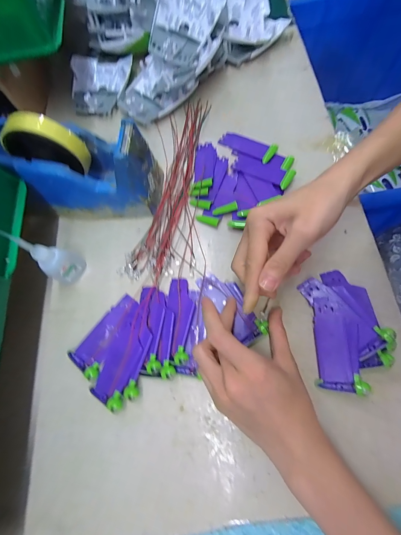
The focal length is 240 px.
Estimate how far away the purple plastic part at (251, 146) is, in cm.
33.6
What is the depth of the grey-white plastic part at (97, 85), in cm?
39.1
